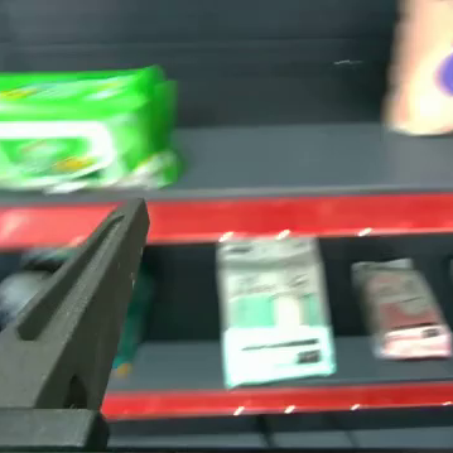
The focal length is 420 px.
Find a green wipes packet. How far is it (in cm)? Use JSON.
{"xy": [49, 131], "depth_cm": 38.2}
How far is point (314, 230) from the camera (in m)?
0.42
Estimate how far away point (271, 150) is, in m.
0.47
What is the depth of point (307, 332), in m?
0.70
